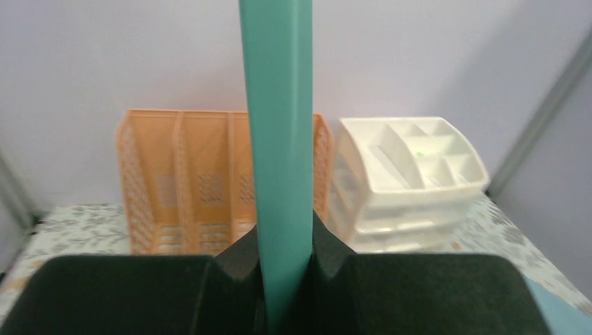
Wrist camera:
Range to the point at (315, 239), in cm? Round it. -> 10 cm from the camera.
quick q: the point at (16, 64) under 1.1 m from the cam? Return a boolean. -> True
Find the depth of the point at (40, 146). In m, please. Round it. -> Roughly 0.56 m.
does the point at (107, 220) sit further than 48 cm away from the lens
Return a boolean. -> True
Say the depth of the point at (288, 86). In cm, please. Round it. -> 6 cm from the camera.
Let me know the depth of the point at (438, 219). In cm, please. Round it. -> Estimated at 55 cm.
